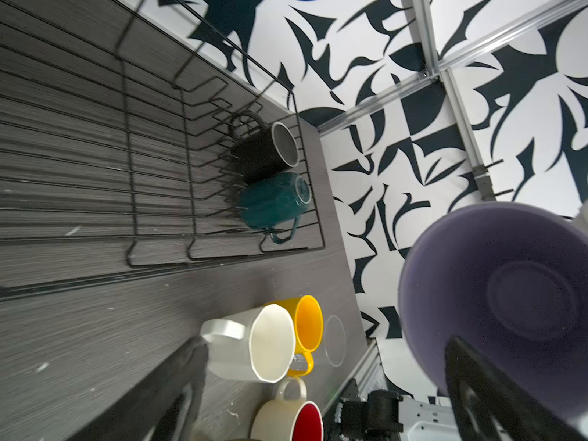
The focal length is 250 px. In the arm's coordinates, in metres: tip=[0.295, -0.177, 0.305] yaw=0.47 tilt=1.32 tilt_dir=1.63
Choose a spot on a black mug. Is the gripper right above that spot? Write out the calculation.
Black mug: pixel (263, 152)
Going straight down, the gripper lands at: (57, 379)
Offset right in the picture ≈ 0.098 m
Offset up in the picture ≈ 0.315 m
Picture right, in the arm's axes = (cos(yaw), sin(yaw)) = (cos(0.47), sin(0.47)) = (0.892, 0.453)
Picture up, in the arm's axes = (-sin(yaw), cos(yaw)) = (-0.453, 0.892)
Move = offset right × picture right + offset up × picture up = 0.098 × (0.892, 0.453) + 0.315 × (-0.453, 0.892) = (-0.055, 0.325) m
New position = tip + move = (0.295, -0.177) + (-0.055, 0.325) = (0.240, 0.148) m
Distance to move = √((-0.055)² + 0.325²) = 0.330 m
Lined up (within 0.02 m)? 0.330 ≥ 0.02, so no
